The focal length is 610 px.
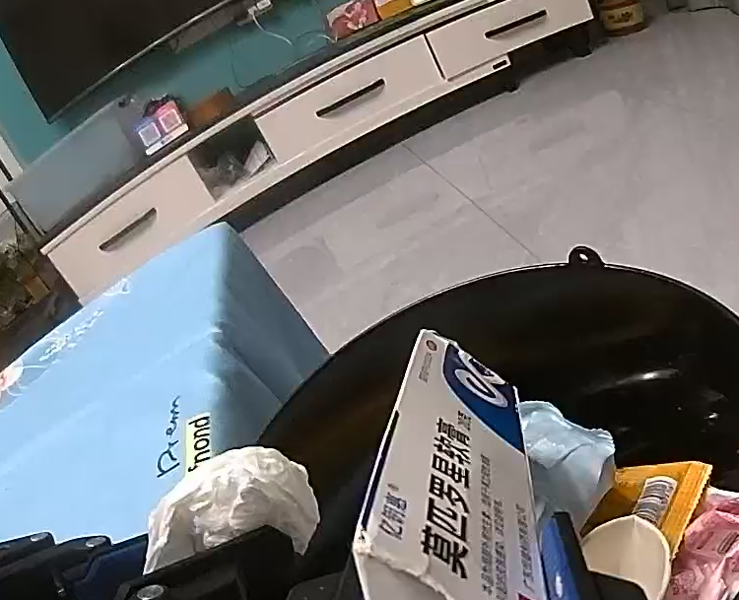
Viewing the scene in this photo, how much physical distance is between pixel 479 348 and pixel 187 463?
0.535 ft

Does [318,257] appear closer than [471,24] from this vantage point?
Yes

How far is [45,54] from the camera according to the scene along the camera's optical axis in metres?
1.821

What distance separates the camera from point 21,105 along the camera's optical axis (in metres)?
1.910

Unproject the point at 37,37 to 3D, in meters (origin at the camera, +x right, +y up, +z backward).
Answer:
(-1.206, 0.953, -1.787)

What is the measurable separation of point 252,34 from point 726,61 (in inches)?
61.12

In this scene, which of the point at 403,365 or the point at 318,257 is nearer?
the point at 403,365

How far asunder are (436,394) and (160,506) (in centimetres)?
8.4

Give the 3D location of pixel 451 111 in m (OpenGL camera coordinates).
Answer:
(0.263, 0.651, -2.012)

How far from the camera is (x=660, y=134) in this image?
50.37 inches

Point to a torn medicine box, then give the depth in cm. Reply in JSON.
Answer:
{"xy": [451, 489], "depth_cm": 11.2}

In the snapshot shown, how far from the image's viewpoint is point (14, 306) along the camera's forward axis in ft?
6.568

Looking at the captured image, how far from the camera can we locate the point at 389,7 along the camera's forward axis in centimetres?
199.7

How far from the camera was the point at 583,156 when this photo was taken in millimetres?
1350

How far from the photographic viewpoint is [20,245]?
6.431ft

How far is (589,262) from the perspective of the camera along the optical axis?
0.836 feet

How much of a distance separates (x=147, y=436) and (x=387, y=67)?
5.689 ft

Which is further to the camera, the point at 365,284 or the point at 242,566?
the point at 365,284
